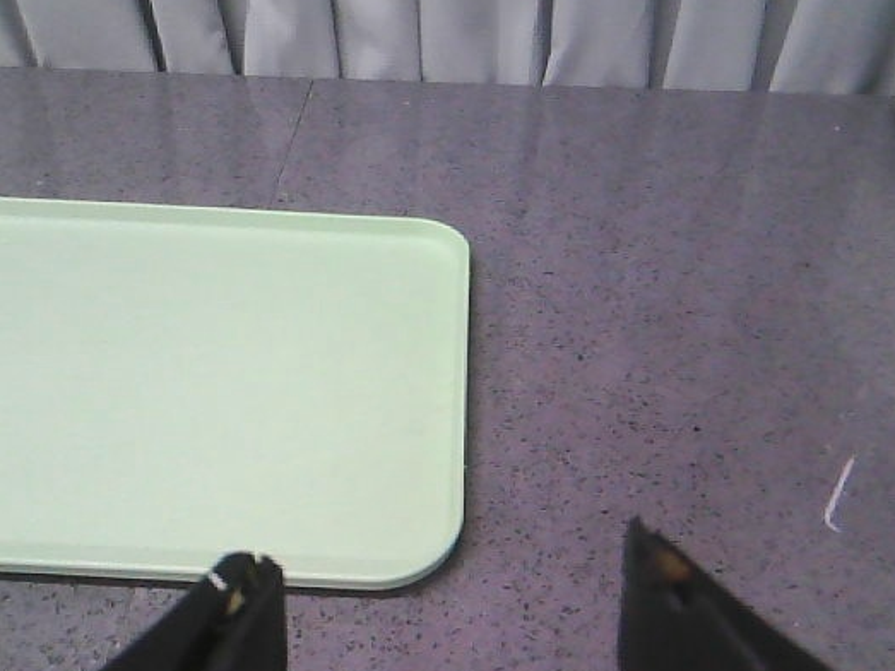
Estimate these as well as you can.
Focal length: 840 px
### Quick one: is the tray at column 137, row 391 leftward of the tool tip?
yes

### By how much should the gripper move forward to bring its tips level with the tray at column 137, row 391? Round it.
27 cm

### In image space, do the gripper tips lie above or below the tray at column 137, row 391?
below

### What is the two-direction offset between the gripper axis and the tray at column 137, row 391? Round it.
14 cm left, 8 cm down

